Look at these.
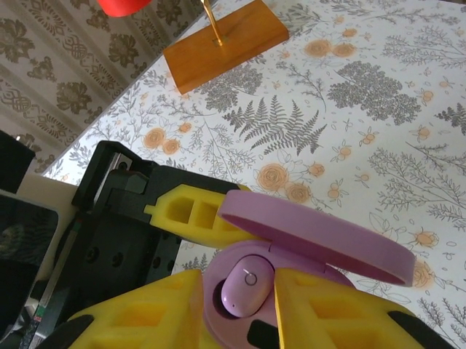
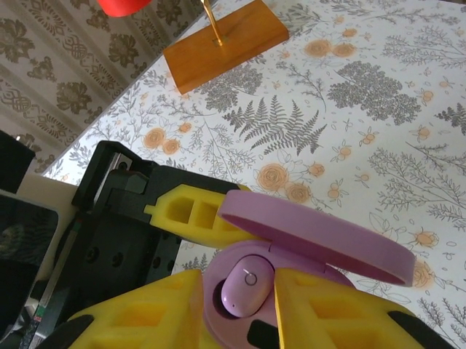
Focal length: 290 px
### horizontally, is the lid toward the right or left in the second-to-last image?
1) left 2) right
2) right

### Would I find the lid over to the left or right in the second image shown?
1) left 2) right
2) right

